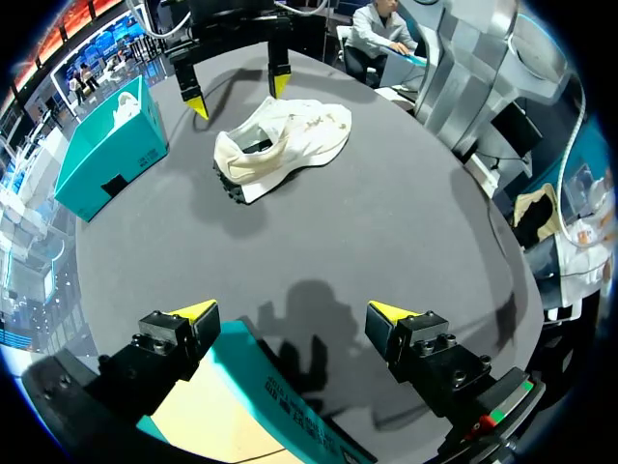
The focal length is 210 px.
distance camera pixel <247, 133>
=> 29.8 cm
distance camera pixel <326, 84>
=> 49.5 cm
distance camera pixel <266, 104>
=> 27.4 cm
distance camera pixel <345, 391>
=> 22.6 cm
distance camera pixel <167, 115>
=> 44.4 cm
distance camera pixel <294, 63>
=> 56.4 cm
